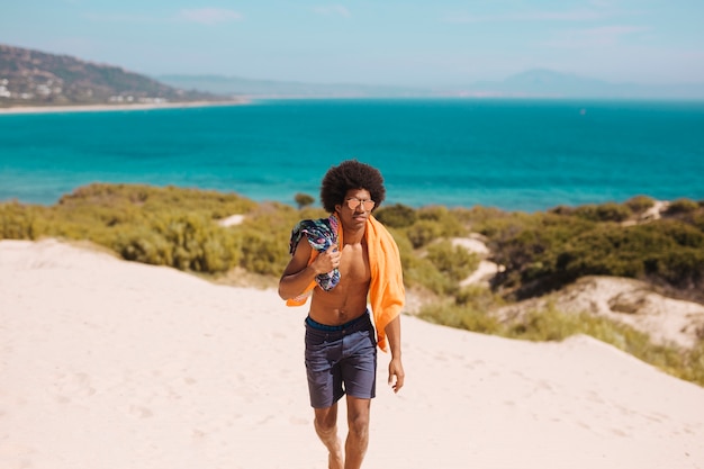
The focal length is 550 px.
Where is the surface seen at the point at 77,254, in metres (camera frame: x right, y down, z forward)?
(-5.67, 0.42, 11.33)

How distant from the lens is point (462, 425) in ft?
16.9

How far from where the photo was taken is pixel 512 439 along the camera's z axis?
16.3 feet

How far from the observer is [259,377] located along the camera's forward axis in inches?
225

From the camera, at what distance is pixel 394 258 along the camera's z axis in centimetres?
319

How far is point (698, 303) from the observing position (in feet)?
36.2

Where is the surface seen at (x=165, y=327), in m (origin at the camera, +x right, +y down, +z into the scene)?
(-2.38, 1.19, 7.02)

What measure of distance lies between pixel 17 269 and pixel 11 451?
760 centimetres

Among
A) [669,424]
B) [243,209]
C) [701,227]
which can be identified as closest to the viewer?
[669,424]

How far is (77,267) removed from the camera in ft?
33.8

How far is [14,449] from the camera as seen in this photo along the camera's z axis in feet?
12.2

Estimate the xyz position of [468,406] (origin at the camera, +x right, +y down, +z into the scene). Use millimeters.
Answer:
(1196, 1768, 5641)

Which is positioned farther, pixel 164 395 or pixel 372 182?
pixel 164 395

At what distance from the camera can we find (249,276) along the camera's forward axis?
1166 cm

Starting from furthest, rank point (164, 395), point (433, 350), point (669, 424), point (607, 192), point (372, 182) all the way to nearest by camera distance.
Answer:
point (607, 192), point (433, 350), point (669, 424), point (164, 395), point (372, 182)

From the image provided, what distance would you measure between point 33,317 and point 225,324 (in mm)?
2369

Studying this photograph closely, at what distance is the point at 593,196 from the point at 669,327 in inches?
1334

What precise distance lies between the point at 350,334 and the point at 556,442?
9.56 ft

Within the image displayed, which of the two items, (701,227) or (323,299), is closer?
(323,299)

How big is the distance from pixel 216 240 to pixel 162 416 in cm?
746

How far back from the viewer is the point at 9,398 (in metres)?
4.51

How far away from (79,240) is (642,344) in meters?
12.1
